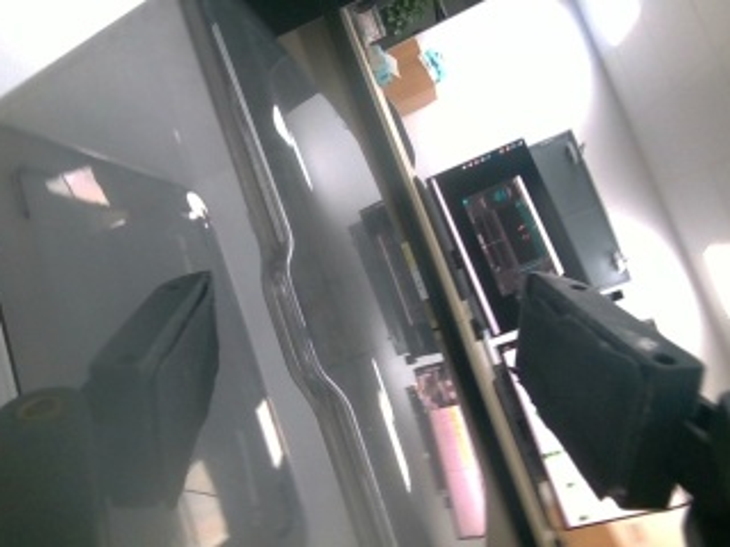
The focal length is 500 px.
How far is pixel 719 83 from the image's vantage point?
308.7cm

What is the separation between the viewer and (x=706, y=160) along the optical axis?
3.42 m

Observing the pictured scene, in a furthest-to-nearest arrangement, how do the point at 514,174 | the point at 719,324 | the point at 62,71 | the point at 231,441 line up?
the point at 719,324, the point at 514,174, the point at 231,441, the point at 62,71

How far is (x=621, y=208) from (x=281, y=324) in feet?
14.58

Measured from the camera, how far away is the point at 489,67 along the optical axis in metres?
4.26

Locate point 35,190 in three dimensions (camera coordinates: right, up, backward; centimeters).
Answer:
(-12.6, 3.2, -17.9)

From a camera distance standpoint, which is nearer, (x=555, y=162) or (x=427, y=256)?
(x=427, y=256)

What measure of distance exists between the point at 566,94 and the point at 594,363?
458.3 cm

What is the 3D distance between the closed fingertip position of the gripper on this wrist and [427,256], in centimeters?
99.2

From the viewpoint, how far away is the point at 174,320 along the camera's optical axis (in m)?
0.08

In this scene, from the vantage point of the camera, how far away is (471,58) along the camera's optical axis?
4.30 meters

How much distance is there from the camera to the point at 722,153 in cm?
327.1

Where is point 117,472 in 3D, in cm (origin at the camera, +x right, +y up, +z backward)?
(-3.3, -2.6, -6.3)

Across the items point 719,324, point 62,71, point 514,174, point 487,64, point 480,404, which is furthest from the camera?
point 487,64

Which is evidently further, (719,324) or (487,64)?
(487,64)

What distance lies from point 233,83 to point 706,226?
168.19 inches

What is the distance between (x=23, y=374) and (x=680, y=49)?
4019 millimetres

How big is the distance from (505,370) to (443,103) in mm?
3173

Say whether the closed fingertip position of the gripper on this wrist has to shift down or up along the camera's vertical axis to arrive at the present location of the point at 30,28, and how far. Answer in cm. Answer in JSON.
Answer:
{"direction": "up", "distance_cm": 11.9}

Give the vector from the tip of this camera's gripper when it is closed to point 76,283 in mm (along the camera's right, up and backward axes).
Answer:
(-109, 2, -67)

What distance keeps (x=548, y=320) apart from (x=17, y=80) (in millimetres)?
223

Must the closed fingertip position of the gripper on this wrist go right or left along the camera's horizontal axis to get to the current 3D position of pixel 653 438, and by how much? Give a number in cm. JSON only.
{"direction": "right", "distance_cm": 4.0}

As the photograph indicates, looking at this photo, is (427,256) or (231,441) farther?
(427,256)

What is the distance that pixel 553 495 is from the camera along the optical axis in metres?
1.63

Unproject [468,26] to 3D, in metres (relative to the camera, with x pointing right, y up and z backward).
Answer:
(0.880, 2.121, -4.313)

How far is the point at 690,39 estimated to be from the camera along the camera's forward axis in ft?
10.43

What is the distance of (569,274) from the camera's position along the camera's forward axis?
167.9 cm
